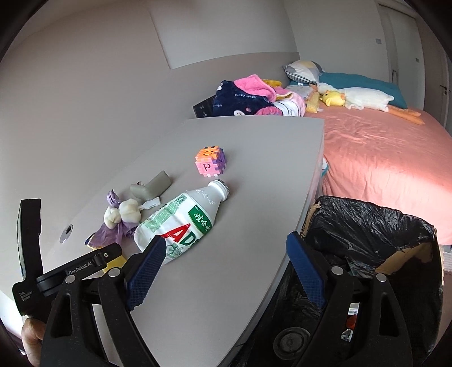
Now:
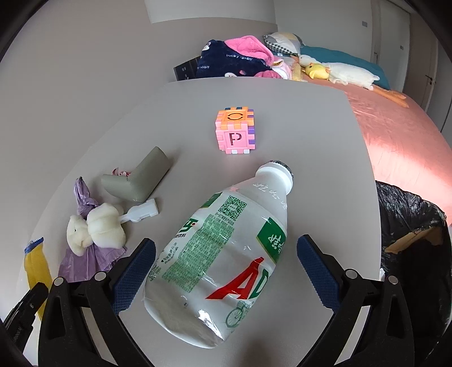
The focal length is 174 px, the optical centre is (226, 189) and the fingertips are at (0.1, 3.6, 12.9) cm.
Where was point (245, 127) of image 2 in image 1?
[210, 160]
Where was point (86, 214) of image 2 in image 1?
[118, 205]
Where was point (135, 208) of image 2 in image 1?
[147, 202]
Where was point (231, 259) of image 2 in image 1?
[174, 220]
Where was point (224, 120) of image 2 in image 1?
[201, 155]
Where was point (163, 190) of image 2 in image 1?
[164, 195]
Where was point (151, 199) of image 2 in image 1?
[157, 198]
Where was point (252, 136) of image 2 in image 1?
[216, 165]
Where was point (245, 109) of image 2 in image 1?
[216, 148]
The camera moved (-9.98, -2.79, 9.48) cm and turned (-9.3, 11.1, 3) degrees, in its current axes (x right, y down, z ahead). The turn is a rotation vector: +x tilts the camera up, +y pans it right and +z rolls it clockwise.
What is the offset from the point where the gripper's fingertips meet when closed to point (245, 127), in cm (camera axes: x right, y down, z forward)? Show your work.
Match in image 1: (210, 160)
Lens distortion: small
Corrected for the turn = (210, 160) rotated by (9.3, -11.1, -3) degrees = (171, 130)
Parallax in x = 171 - 245 = -74 px
Pixels from centre = 171 - 226 = -55 px
Depth = (focal length * move right - pixels from centre * move ahead) / parallax = (174 * (-9.98) - (-55) * 9.48) / (-74) = (-1736.52 - (-521.4)) / (-74) = -1215.12 / (-74) = 16.4 cm
Right of the camera: about 1.8 cm
Down from the camera: about -6.2 cm
Offset = (right, down, depth) - fingertips = (1.8, -6.2, 16.4) - (0.1, 3.6, 12.9) = (1.7, -9.8, 3.5) cm
Between the fingers? no
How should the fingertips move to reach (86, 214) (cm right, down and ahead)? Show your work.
Match in image 1: (118, 205)
Lens distortion: large, but it has little effect on this depth
Corrected for the turn = (118, 205) rotated by (9.3, -11.1, -3) degrees = (65, 184)
Parallax in y = 184 - 214 = -30 px
Pixels from centre = 184 - 189 = -5 px
Depth = (focal length * move down - pixels from centre * move ahead) / parallax = (174 * (-2.79) - (-5) * 9.48) / (-30) = (-485.46 - (-47.4)) / (-30) = -438.06 / (-30) = 14.6 cm
Right of the camera: about -15.7 cm
Down from the camera: about 2.8 cm
Offset = (right, down, depth) - fingertips = (-15.7, 2.8, 14.6) - (0.1, 3.6, 12.9) = (-15.8, -0.8, 1.7) cm
Between the fingers? no
